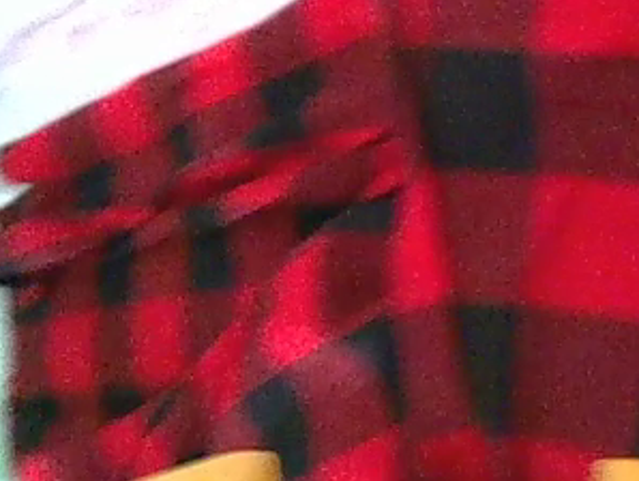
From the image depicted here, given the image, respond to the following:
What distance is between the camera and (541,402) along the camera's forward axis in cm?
23.6

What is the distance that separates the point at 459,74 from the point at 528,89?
0.071 ft

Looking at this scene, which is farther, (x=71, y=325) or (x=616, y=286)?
(x=71, y=325)

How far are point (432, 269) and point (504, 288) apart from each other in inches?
0.89

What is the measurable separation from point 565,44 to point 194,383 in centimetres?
22.5

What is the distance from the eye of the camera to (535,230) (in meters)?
0.24

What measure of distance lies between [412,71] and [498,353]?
0.09 meters

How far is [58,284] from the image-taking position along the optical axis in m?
0.49

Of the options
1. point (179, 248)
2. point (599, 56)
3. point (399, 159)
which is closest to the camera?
point (599, 56)

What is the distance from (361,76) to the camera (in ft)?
1.03

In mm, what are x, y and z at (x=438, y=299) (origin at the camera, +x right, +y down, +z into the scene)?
(35, 17, 248)

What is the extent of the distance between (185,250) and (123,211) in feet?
0.14

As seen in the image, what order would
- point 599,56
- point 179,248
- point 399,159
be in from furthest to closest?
point 179,248, point 399,159, point 599,56

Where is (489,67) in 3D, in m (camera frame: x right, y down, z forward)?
(0.050, -0.050, 0.240)

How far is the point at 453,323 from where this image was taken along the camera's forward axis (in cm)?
24.8

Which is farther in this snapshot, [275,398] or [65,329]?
[65,329]

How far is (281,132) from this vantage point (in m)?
0.34

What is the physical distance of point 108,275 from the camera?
1.512ft

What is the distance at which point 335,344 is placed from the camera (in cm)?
29.0

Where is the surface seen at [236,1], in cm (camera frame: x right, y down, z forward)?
(-3.8, -11.1, 39.4)

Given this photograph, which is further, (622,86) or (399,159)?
(399,159)

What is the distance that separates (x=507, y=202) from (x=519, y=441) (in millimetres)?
68

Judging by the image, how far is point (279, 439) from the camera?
1.091 feet
